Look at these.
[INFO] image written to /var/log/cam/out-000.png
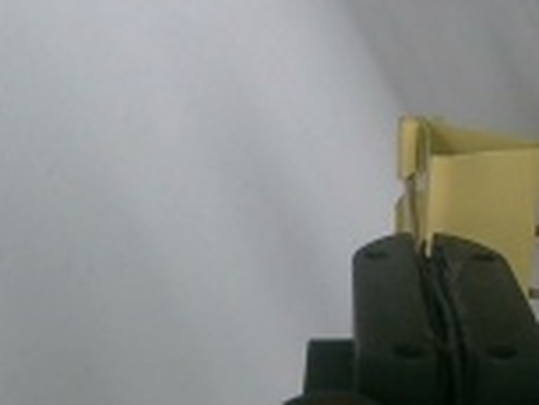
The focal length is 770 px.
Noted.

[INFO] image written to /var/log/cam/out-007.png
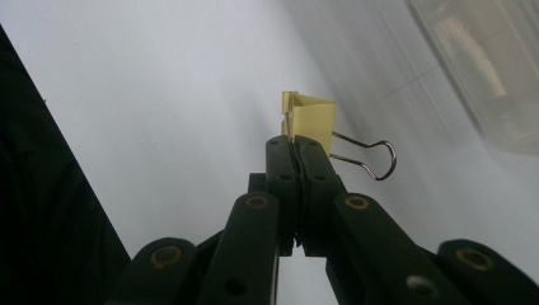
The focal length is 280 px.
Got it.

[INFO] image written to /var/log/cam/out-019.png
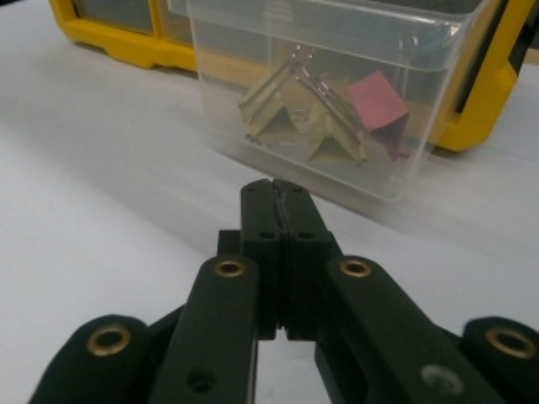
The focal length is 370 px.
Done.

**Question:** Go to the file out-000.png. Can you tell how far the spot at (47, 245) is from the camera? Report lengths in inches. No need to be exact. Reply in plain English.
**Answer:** About 10 inches from the camera.

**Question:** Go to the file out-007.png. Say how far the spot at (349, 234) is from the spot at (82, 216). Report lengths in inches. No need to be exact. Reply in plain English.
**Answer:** Somewhere around 12 inches.

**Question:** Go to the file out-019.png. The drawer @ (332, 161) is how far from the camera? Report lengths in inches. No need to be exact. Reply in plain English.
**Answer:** 7 inches.

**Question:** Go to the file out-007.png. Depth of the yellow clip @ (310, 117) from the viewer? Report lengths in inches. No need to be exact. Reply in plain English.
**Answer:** Depth: 5 inches.

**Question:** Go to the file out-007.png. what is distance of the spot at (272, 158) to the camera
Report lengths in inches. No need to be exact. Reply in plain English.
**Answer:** Its depth is about 4 inches.

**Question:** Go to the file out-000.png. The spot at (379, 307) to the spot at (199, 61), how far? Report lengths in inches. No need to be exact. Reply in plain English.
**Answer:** My estimate is 6 inches.

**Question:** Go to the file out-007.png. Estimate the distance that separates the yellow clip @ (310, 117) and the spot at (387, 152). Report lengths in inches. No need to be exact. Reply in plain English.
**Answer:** Looks like 4 inches.

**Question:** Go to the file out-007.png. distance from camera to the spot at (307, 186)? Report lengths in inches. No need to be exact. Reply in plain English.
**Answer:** About 3 inches from the camera.

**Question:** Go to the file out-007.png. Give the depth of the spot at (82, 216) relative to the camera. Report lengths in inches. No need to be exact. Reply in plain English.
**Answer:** About 11 inches.

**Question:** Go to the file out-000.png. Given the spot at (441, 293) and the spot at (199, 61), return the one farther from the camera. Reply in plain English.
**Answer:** The spot at (199, 61) is farther.

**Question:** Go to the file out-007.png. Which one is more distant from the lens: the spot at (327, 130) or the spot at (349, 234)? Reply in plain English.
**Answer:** The farther one is the spot at (327, 130).

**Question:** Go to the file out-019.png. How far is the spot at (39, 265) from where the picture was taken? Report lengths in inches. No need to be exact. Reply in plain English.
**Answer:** Looks like 7 inches.

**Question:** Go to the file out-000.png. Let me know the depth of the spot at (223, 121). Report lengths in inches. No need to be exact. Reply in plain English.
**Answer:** 9 inches.

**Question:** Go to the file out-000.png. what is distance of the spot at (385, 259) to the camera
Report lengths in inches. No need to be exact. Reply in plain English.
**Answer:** Roughly 4 inches.

